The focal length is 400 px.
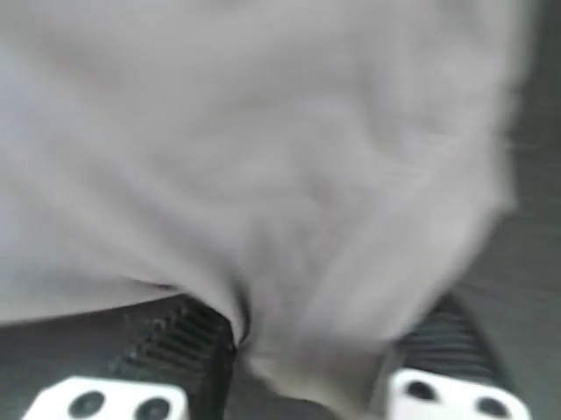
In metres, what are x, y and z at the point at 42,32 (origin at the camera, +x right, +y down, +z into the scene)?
(-0.068, -0.051, 0.117)

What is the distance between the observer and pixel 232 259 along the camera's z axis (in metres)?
0.139

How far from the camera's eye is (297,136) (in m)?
0.128

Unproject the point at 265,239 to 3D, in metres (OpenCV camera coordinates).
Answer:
(-0.004, 0.012, 0.138)

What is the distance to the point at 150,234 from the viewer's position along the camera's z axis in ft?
0.451

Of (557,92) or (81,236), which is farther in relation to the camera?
(81,236)

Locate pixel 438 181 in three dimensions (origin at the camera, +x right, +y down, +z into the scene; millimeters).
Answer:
(52, -7, 127)

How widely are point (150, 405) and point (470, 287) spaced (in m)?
0.101

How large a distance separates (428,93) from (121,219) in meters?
0.107

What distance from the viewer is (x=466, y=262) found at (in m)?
0.132

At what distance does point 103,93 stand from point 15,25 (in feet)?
0.095

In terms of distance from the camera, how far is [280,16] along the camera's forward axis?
0.372 ft

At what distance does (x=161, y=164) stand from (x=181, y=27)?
0.042 m

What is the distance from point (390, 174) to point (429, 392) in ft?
0.211

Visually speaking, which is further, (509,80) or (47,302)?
(47,302)

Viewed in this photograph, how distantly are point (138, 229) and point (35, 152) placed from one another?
41mm

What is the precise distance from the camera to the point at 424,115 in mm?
122

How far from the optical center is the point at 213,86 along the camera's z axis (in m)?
0.121

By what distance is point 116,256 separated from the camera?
0.464 ft

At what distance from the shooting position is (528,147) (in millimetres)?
114

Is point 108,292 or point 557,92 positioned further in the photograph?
point 108,292
